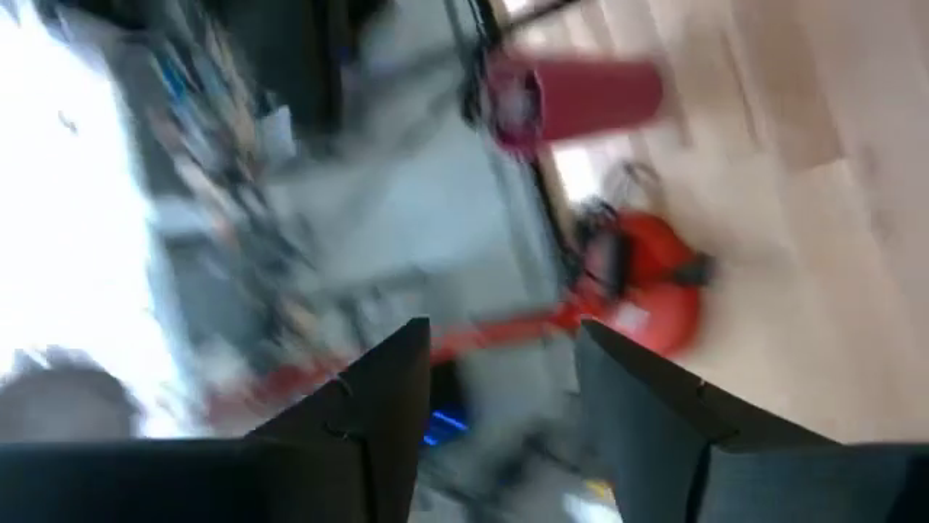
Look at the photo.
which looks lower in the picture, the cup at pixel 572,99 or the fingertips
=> the fingertips
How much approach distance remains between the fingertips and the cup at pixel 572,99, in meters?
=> 0.244 m
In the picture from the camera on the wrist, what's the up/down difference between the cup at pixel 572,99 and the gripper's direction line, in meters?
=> 0.053 m up
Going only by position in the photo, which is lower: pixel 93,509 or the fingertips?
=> pixel 93,509
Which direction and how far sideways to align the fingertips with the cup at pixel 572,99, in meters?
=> 0.060 m right
